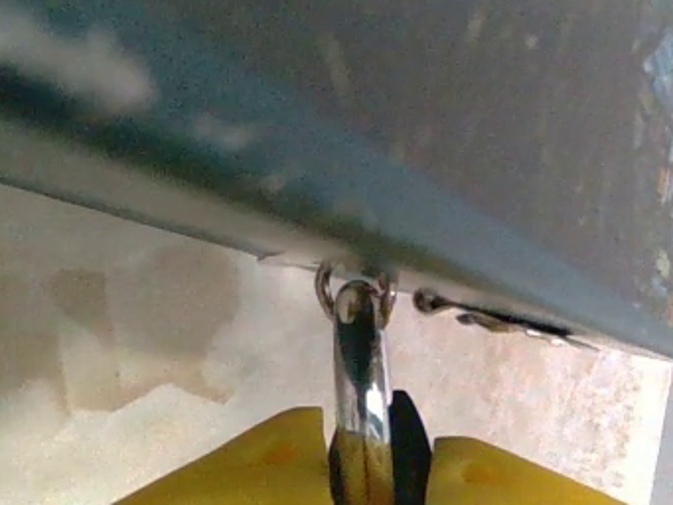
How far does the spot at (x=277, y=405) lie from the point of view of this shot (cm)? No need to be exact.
That's 16 centimeters.
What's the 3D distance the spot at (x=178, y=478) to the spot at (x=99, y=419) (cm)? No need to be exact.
Just about 4 centimeters.
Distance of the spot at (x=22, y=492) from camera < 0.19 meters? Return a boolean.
true
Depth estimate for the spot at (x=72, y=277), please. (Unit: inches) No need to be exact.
It's 4 inches away.
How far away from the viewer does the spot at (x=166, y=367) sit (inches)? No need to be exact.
I'd say 5 inches.
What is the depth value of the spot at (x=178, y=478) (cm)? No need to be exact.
Estimated at 8 centimeters.
